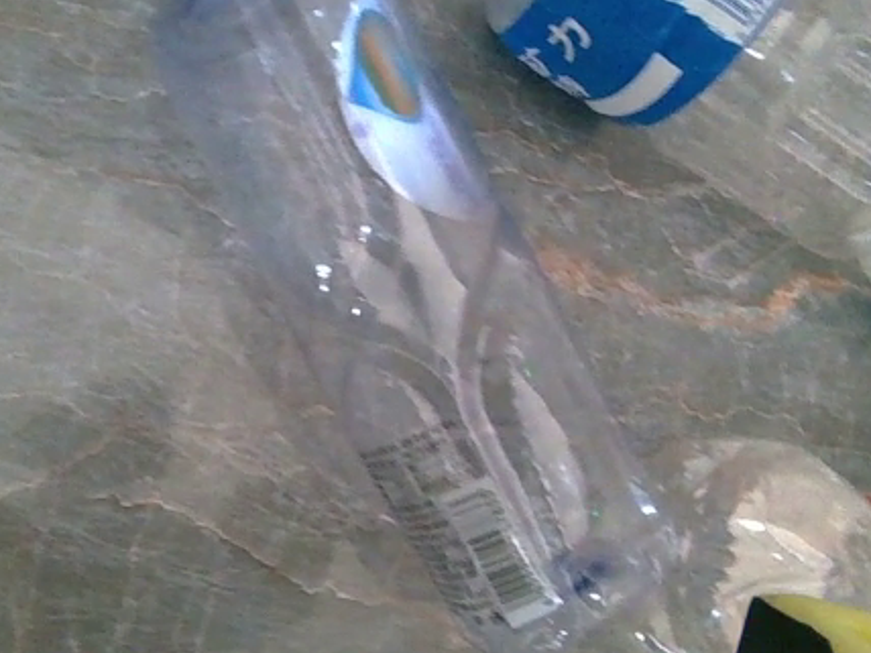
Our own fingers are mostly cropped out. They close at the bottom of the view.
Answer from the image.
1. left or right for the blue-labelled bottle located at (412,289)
The answer is right.
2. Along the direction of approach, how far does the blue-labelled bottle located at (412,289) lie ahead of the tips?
Around 76 millimetres forward.
